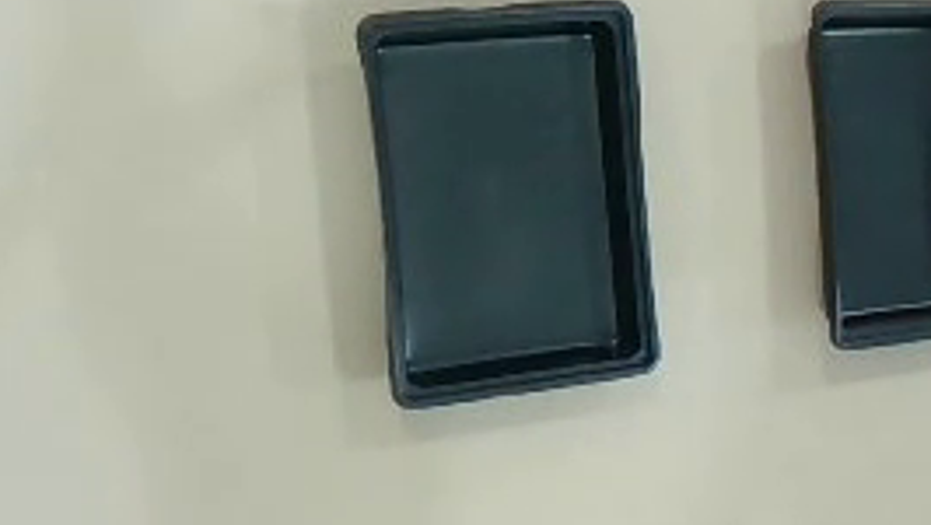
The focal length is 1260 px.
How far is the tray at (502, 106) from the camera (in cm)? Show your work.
Physical span ≈ 18.9 cm
Edges: (493, 11), (529, 390)
Apparent span = √((529 - 493)² + (390 - 11)²) = 381 px
Distance = focal length · physical span / apparent span = 1260 · 18.9 / 381 = 62.5 cm
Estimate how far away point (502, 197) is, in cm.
63.7
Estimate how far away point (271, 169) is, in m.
0.60
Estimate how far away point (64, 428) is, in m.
0.59
